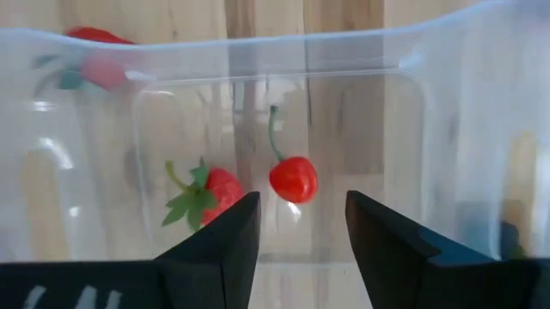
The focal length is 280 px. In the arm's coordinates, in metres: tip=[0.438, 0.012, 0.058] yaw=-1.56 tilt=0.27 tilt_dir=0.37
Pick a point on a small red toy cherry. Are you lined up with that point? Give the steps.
Small red toy cherry: at (293, 178)
Going straight down, the gripper lands at: (307, 178)
Gap right in the image ≈ -0.008 m
Gap up in the image ≈ 0.000 m
Image right, in the arm's axes = (cos(yaw), sin(yaw)) = (cos(-1.56), sin(-1.56)) = (0.011, -1.000)
Image up, in the arm's axes = (-sin(yaw), cos(yaw)) = (1.000, 0.011)
Move = gap right × image right + gap up × image up = -0.008 × (0.011, -1.000) + 0.000 × (1.000, 0.011) = (0.000, 0.008) m
Target = tip + move = (0.438, 0.012) + (0.000, 0.008) = (0.438, 0.020) m
Distance to move = √(0.000² + 0.008²) = 0.008 m
Lined up (within 0.02 m)? 0.008 < 0.02, so yes
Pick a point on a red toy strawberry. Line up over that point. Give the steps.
Red toy strawberry: at (222, 192)
Going straight down, the gripper lands at: (307, 178)
Gap right in the image ≈ -0.051 m
Gap up in the image ≈ -0.010 m
Image right, in the arm's axes = (cos(yaw), sin(yaw)) = (cos(-1.56), sin(-1.56)) = (0.011, -1.000)
Image up, in the arm's axes = (-sin(yaw), cos(yaw)) = (1.000, 0.011)
Move = gap right × image right + gap up × image up = -0.051 × (0.011, -1.000) + (-0.010) × (1.000, 0.011) = (-0.011, 0.051) m
Target = tip + move = (0.438, 0.012) + (-0.011, 0.051) = (0.427, 0.063) m
Distance to move = √((-0.011)² + 0.051²) = 0.052 m
Lined up to begin with (within 0.02 m)? 0.052 ≥ 0.02, so no
